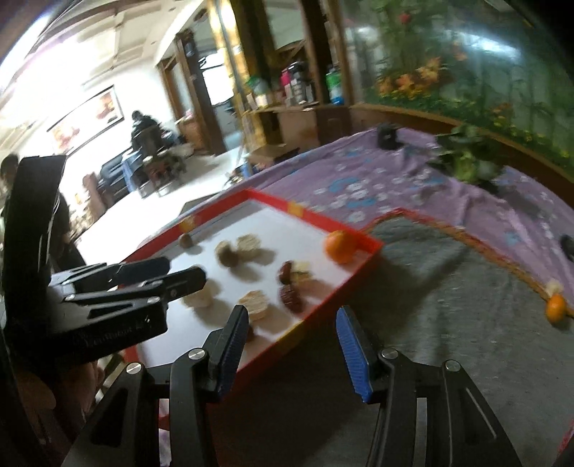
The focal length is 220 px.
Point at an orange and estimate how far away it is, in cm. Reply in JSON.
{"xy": [339, 245], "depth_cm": 21.4}
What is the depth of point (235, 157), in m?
3.062
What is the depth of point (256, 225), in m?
0.315
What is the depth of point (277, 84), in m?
1.625
